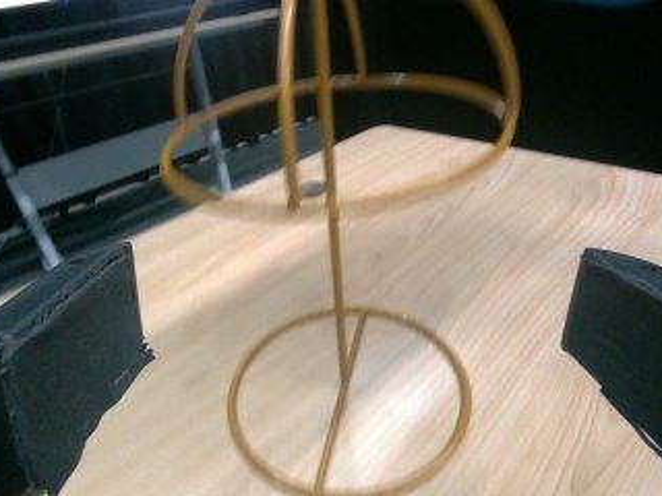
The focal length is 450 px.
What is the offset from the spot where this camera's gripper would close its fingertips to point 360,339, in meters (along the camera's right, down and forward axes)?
(0.018, 0.062, 0.228)

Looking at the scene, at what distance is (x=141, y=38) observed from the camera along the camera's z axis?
105.6 cm

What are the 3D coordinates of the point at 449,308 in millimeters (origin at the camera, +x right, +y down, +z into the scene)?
(95, 49, 364)

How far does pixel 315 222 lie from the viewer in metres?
0.508

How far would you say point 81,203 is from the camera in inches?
80.22

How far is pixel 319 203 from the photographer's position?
52.9cm

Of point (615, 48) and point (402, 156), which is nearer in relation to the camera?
point (402, 156)

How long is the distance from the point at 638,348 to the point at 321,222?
436mm

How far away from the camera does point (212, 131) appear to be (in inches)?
72.48

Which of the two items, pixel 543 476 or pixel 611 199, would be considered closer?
pixel 543 476

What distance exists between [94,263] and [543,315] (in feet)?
1.125

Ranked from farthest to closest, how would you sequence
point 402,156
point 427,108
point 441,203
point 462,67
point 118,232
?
point 118,232 → point 427,108 → point 462,67 → point 402,156 → point 441,203

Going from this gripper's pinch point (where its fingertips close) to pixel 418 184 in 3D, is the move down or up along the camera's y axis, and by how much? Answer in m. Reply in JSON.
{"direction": "up", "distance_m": 0.084}

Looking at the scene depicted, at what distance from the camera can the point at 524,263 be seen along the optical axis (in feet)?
1.335

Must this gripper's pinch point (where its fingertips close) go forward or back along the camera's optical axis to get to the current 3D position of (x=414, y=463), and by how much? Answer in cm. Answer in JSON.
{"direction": "forward", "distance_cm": 14.1}

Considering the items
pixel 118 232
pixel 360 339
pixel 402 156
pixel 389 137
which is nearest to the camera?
pixel 360 339

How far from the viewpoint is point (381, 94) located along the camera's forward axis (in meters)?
1.655

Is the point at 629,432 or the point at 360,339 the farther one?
the point at 360,339

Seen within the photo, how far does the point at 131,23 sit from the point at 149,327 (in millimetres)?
942

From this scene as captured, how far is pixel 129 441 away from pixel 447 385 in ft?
0.690

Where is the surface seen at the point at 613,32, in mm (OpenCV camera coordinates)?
(644, -494, 1048)

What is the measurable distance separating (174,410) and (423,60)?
4.760 ft

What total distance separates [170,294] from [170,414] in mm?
142

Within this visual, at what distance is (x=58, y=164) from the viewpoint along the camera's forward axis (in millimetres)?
1526

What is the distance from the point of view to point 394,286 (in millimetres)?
397

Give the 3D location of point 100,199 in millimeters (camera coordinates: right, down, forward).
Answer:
(-1104, -233, 2095)

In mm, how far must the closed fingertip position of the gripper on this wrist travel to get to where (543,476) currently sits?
204
